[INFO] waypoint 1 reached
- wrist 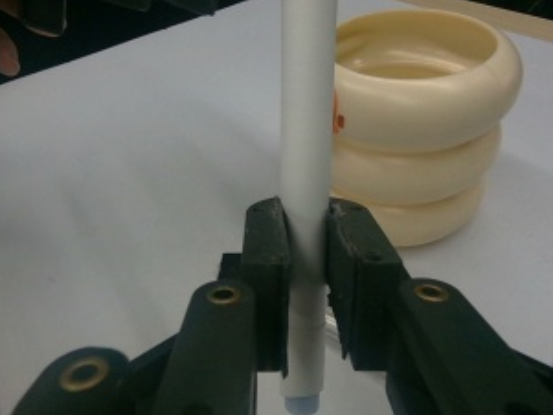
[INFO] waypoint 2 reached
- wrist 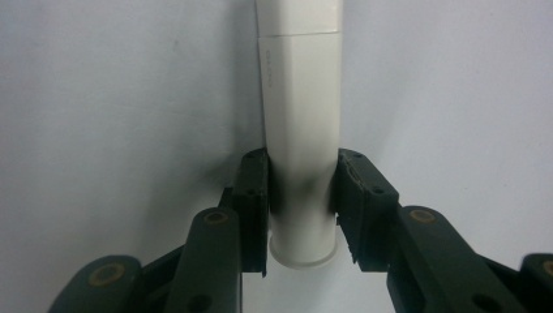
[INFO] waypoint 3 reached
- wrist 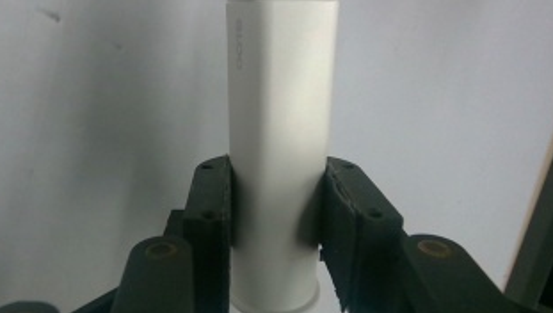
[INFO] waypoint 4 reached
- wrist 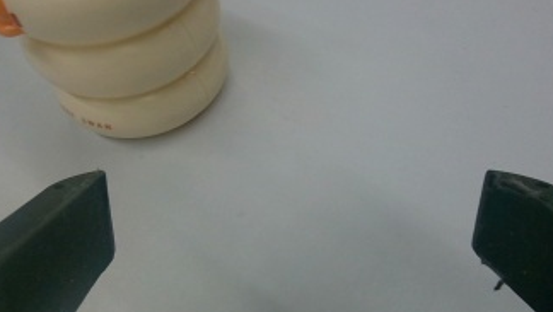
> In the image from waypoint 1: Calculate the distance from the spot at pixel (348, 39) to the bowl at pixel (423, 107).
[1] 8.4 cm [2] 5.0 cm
[1] 8.4 cm
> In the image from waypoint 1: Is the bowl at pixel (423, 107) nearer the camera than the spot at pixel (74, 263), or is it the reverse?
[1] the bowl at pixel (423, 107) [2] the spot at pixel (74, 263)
[1] the bowl at pixel (423, 107)
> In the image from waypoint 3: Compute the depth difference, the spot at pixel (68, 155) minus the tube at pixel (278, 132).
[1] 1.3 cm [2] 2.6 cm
[2] 2.6 cm
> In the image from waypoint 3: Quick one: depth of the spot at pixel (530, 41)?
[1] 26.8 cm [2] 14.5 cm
[1] 26.8 cm
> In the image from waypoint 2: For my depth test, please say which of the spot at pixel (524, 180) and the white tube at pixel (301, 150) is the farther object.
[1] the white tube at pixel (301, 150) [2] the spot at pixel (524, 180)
[2] the spot at pixel (524, 180)
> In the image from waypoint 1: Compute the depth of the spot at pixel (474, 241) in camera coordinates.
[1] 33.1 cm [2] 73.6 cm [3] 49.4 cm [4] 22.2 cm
[4] 22.2 cm
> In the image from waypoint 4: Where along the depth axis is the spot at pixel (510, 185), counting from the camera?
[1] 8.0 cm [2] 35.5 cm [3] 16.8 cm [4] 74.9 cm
[1] 8.0 cm
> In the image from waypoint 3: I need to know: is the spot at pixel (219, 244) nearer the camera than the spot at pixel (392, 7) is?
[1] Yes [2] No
[1] Yes
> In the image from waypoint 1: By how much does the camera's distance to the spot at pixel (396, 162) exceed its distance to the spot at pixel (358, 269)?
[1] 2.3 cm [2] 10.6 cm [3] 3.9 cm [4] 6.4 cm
[2] 10.6 cm
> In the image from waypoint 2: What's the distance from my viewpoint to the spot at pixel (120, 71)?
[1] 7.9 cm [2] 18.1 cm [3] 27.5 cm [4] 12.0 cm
[1] 7.9 cm
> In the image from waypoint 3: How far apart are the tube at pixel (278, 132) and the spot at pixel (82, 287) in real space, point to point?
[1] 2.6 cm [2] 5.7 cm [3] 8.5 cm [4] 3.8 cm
[3] 8.5 cm
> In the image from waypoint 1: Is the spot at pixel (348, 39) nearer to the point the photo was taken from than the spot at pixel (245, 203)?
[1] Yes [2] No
[1] Yes
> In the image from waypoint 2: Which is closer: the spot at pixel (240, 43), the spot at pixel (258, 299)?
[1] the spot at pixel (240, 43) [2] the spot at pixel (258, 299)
[1] the spot at pixel (240, 43)
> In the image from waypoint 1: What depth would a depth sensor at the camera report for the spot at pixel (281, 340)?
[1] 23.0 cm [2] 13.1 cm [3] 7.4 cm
[3] 7.4 cm
